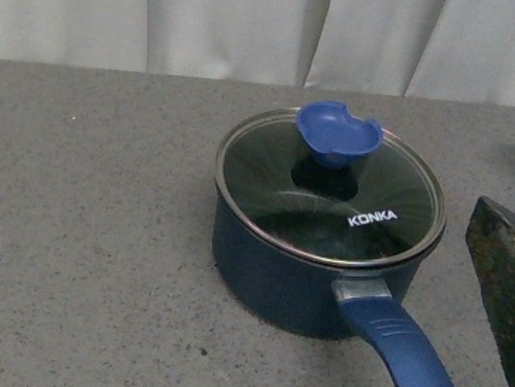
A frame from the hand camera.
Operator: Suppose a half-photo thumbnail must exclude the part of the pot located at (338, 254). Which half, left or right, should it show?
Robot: left
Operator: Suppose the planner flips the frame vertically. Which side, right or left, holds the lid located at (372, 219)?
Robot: right
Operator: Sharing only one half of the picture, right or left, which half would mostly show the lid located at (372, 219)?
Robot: right
